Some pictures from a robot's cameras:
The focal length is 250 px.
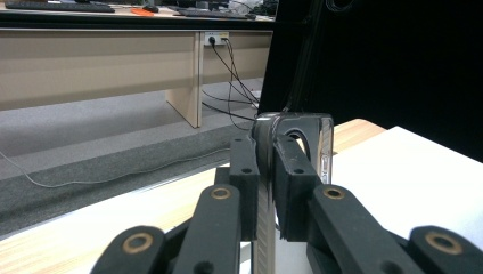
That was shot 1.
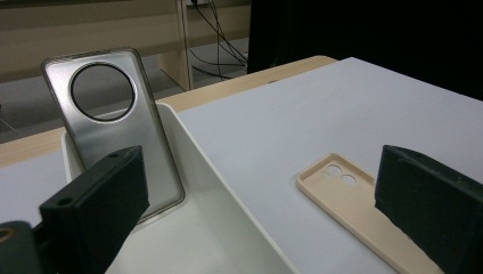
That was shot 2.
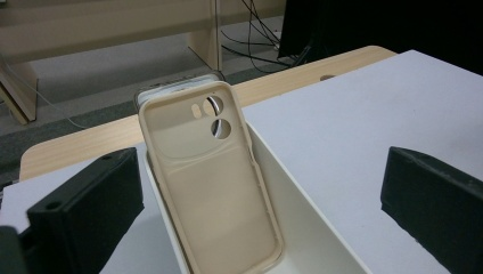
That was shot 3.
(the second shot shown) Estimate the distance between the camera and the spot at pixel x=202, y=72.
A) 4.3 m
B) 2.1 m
B
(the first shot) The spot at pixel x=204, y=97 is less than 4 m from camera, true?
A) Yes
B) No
A
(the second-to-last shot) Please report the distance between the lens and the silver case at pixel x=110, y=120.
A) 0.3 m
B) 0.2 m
B
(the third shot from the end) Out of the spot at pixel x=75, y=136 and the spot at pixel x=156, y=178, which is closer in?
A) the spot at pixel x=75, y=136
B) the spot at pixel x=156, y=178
B
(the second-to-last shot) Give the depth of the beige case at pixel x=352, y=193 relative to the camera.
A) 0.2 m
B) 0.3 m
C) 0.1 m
B
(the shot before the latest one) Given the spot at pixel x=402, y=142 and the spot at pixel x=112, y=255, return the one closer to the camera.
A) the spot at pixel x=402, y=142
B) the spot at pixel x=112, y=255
B
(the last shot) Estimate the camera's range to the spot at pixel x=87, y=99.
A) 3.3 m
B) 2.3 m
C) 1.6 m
C
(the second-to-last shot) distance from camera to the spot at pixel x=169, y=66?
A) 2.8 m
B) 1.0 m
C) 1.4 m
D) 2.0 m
D
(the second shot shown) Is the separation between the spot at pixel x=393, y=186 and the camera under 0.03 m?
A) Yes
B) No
B
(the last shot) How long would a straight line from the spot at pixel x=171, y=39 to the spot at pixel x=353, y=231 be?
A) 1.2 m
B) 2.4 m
B
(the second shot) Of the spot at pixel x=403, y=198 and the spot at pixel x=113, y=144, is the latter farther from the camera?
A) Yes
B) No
A
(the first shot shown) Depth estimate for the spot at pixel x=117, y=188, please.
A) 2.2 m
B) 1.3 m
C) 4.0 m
B
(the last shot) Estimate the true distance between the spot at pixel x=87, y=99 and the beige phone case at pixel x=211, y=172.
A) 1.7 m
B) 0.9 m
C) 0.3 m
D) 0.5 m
A
